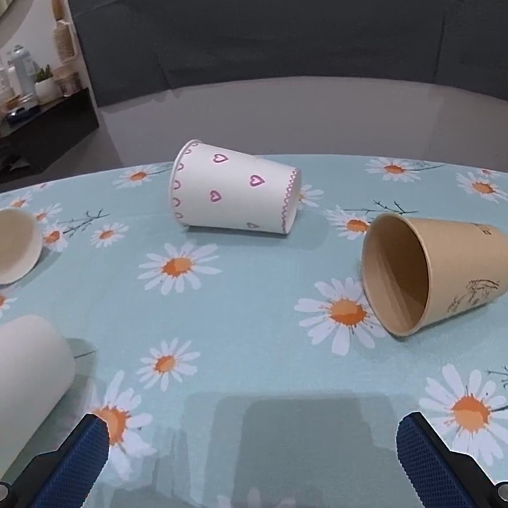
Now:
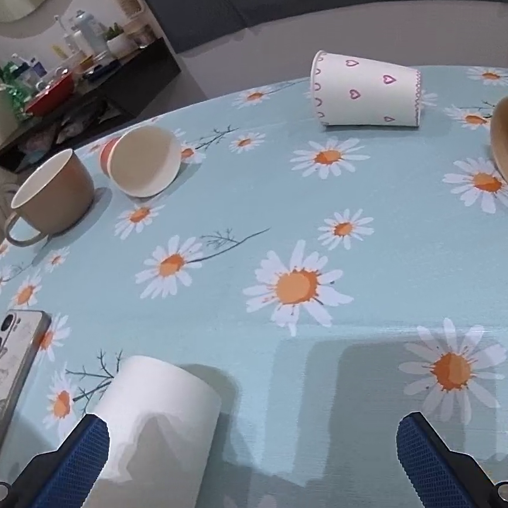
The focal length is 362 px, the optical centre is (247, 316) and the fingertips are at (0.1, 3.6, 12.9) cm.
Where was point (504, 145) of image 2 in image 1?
[379, 265]
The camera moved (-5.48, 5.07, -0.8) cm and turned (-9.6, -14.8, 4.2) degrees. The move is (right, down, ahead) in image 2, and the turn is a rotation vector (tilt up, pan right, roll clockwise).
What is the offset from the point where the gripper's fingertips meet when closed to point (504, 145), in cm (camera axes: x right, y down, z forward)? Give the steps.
Match in image 1: (379, 265)
Lens distortion: too large to triangulate
Estimated depth ≈ 19.3 cm
Right of the camera ≈ 19.0 cm
Down from the camera ≈ -12.7 cm
From the fingertips = (right, down, depth) - fingertips = (19.0, -12.7, 19.3) - (0.1, 3.6, 12.9) = (18.9, -16.3, 6.4) cm
If I closed now, would that point be between the fingertips? no
